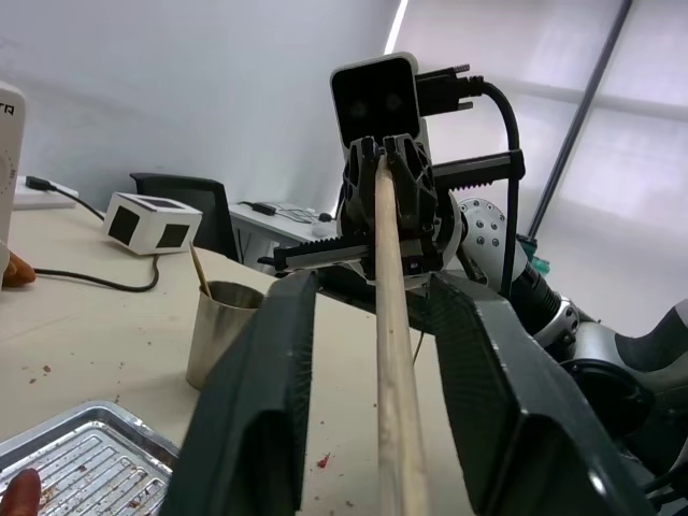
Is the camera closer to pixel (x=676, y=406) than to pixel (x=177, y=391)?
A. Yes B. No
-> A. Yes
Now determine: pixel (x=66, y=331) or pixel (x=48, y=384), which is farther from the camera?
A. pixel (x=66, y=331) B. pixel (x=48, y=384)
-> A. pixel (x=66, y=331)
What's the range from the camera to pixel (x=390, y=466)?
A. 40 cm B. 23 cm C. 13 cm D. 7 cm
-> D. 7 cm
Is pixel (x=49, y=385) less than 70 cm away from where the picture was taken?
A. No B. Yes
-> B. Yes
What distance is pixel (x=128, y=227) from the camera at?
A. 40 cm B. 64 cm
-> B. 64 cm
